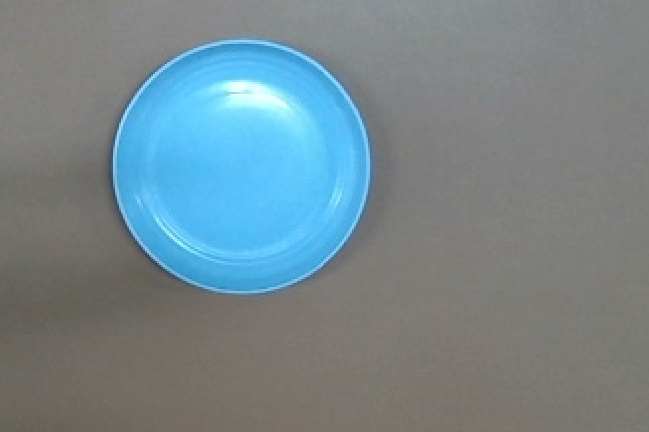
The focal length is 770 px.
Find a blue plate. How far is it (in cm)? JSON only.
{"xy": [241, 142], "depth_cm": 60.6}
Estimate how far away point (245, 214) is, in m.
0.614
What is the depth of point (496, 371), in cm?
63.6
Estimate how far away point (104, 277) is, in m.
0.627
